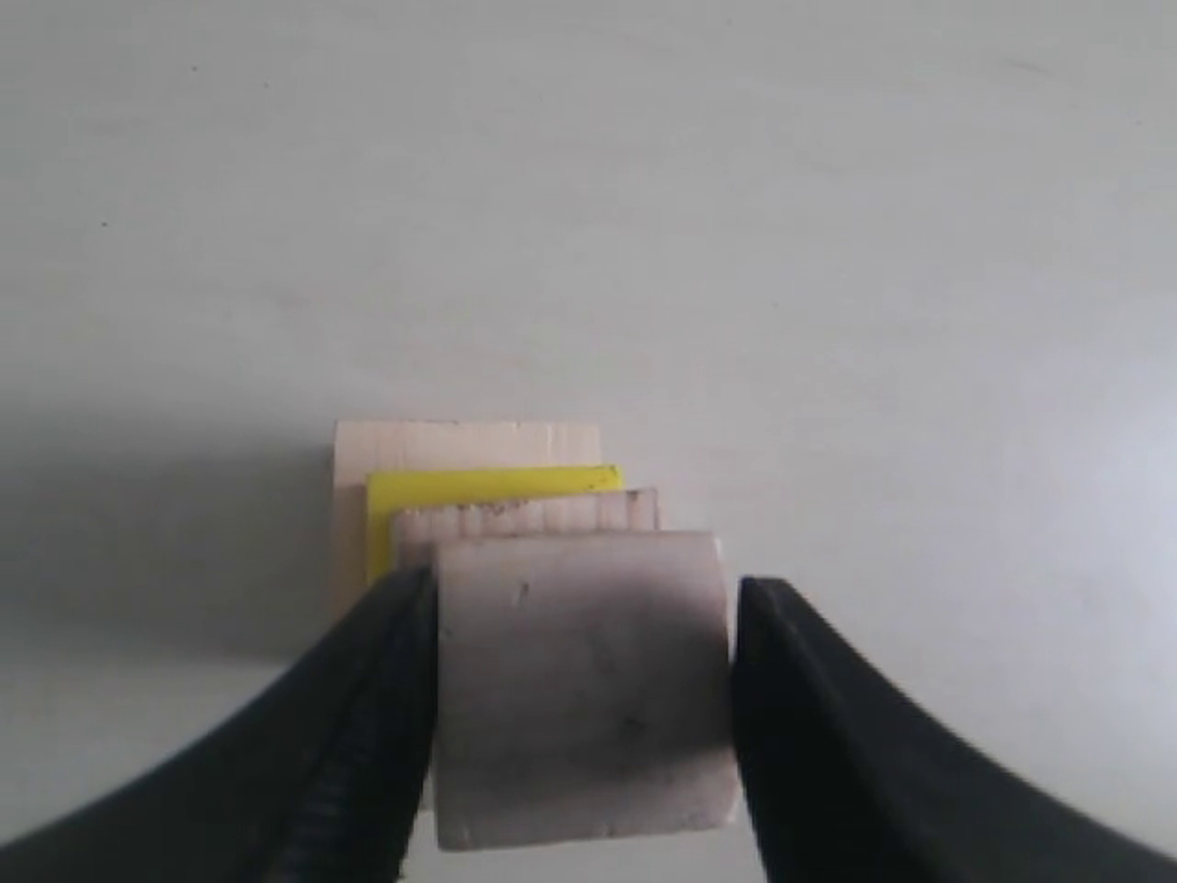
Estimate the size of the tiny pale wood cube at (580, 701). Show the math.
True span ≈ 3.5 cm
Edges: (570, 536), (589, 837)
Apparent span = √((589 − 570)² + (837 − 536)²) = 302 px
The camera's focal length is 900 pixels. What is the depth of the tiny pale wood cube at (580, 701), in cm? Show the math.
Distance from the camera = focal length × true span ÷ apparent span = 900 × 3.5 ÷ 302 = 10.4 cm
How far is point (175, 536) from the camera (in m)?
0.324
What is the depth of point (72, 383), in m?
0.323
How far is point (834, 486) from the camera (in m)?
0.387
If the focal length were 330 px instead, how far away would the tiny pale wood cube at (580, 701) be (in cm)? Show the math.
Distance from the camera = focal length × true span ÷ apparent span = 330 × 3.5 ÷ 302 = 3.8 cm
